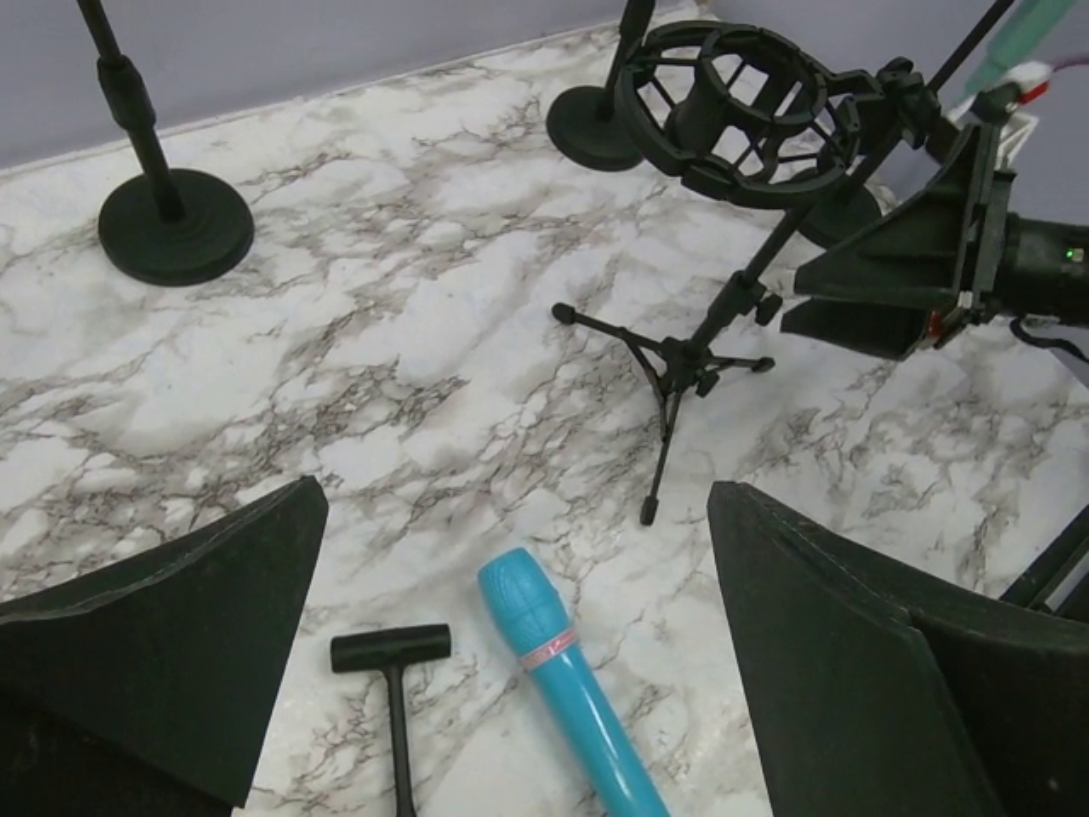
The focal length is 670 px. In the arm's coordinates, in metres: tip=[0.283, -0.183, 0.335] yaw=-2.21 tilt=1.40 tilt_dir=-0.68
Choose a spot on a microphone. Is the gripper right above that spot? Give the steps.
Microphone: at (523, 603)
Going straight down, the gripper lands at: (436, 690)
Offset right in the picture: about 0.048 m
Offset up in the picture: about 0.047 m
Picture right, in the arm's axes = (cos(yaw), sin(yaw)) = (cos(-2.21), sin(-2.21)) = (-0.597, -0.803)
Picture up, in the arm's axes = (-sin(yaw), cos(yaw)) = (0.803, -0.597)
Move = offset right * picture right + offset up * picture up = 0.048 * (-0.597, -0.803) + 0.047 * (0.803, -0.597) = (0.009, -0.067) m
Goal = tip + move = (0.283, -0.183) + (0.009, -0.067) = (0.292, -0.250) m
Length of the move = sqrt(0.009^2 + (-0.067)^2) = 0.068 m
Lined up (within 0.02 m)? 0.068 >= 0.02, so no
